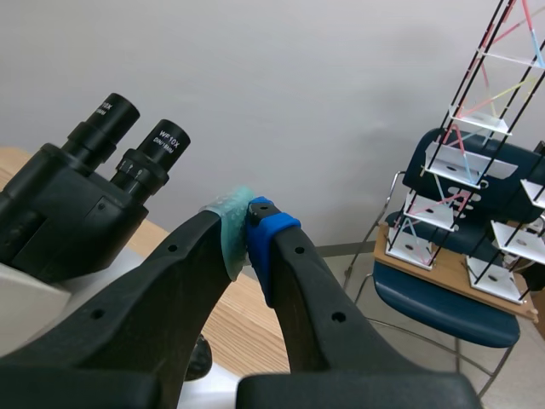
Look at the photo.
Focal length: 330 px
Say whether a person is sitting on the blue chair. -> No, nobody is sitting on it.
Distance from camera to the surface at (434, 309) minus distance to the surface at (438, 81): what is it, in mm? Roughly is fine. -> -249mm
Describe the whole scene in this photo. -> Two dark gripper fingers, with teal and blue wrappings at their tips, reach into view above a light wooden table. On the left is a microscope with two black eyepieces, seen at a tilt. On the right, a dark blue chair with metal legs holds a tiered model of black rods, white plates and colourful strands, in front of a plain pale wall.
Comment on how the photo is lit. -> The lighting is soft and fairly even, with a few faint shadows on the wall.
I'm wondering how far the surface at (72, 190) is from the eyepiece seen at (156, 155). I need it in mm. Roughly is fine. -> 59mm
